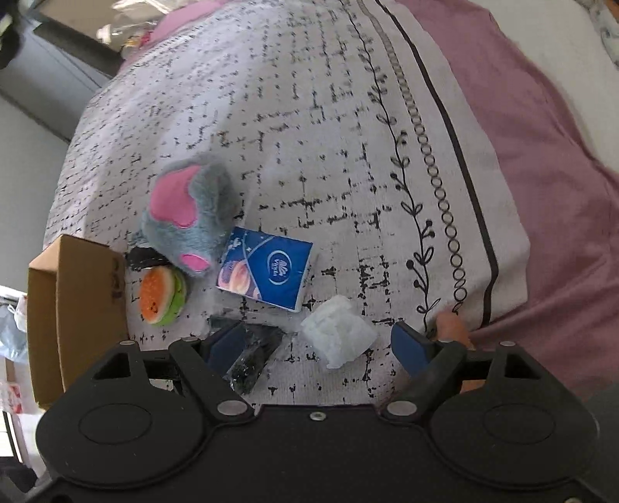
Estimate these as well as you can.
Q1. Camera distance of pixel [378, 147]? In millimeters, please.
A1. 239 mm.

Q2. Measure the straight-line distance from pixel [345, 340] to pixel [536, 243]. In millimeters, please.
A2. Approximately 165 mm.

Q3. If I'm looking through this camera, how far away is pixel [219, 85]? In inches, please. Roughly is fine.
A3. The camera is 13 in from pixel [219, 85].

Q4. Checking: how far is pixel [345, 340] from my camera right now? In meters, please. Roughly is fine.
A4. Depth: 0.18 m.

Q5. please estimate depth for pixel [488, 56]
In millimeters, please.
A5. Around 214 mm.

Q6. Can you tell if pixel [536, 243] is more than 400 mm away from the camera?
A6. no

